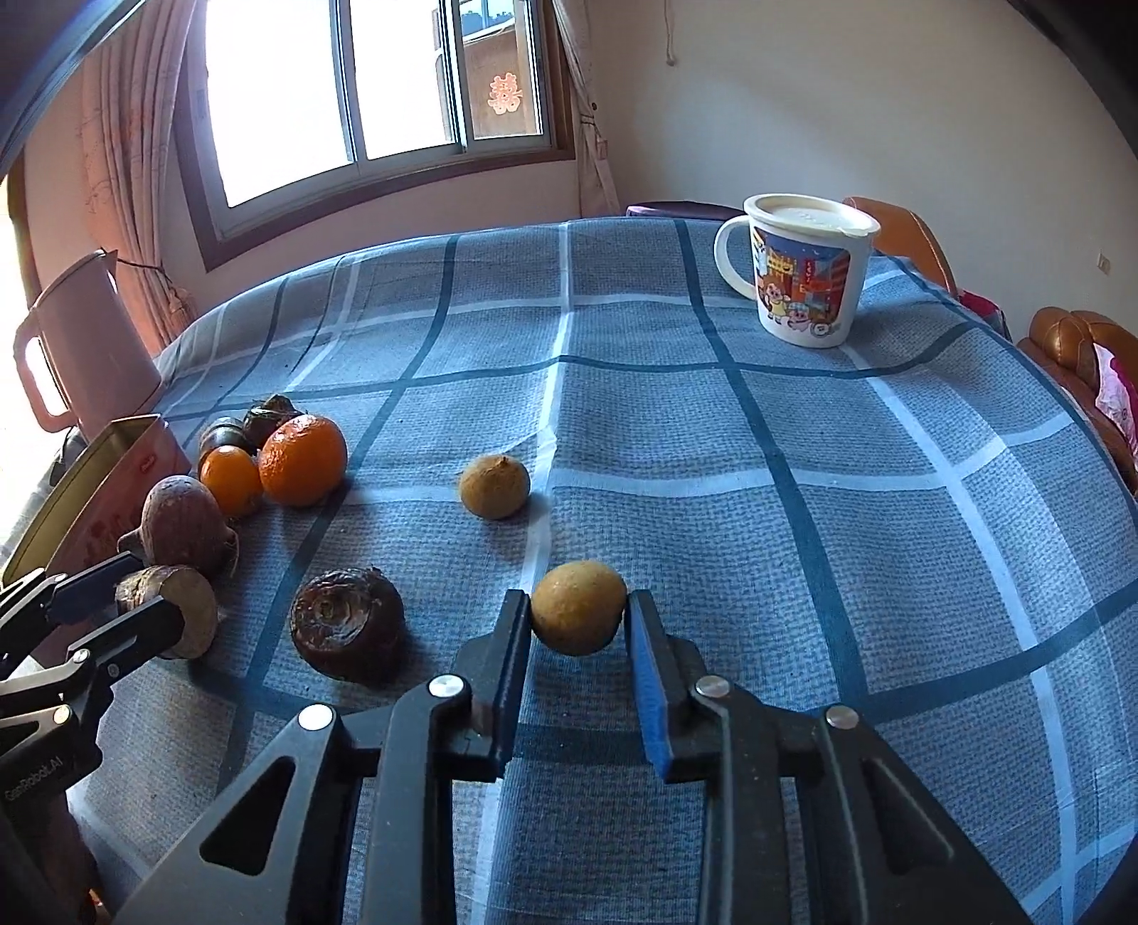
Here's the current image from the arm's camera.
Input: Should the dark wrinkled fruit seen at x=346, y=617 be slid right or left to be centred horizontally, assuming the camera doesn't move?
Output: Right.
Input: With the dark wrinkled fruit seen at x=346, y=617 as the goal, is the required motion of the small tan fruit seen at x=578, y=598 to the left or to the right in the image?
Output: Left.
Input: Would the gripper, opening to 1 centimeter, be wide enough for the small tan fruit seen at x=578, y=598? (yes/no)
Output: No.
